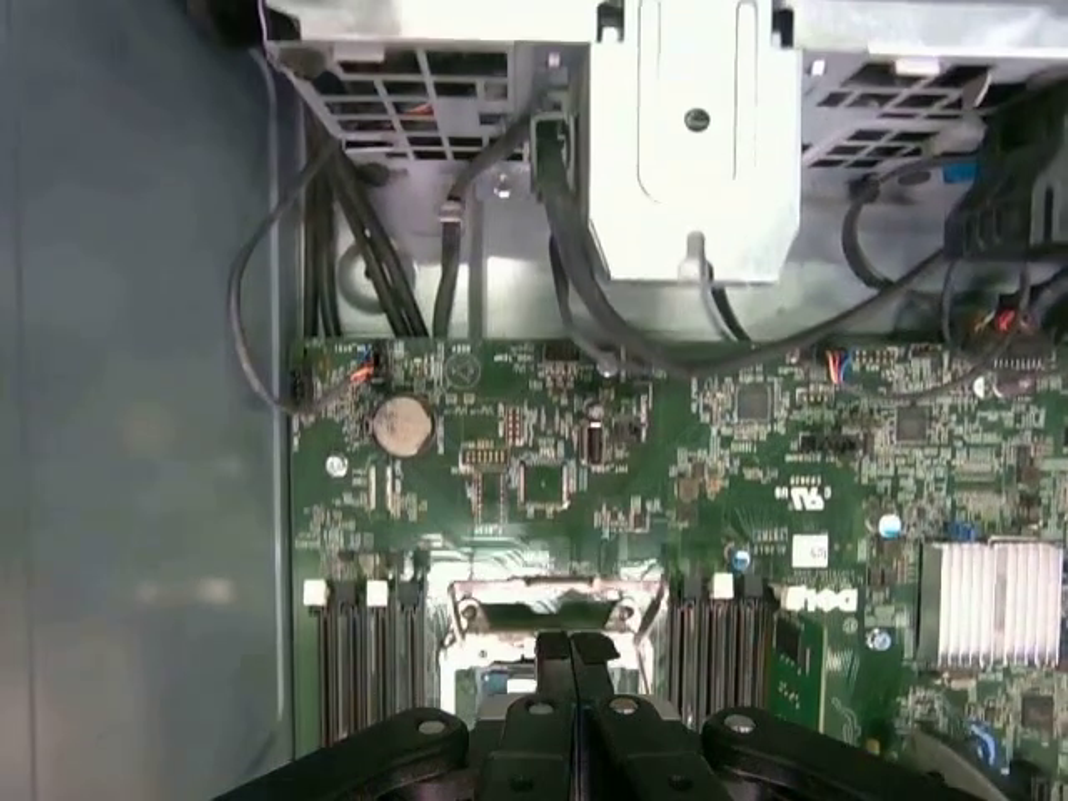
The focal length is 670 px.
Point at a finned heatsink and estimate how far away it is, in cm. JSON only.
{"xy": [988, 596], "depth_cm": 23.0}
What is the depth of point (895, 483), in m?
0.237
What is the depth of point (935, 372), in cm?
23.5
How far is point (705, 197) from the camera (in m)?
0.148
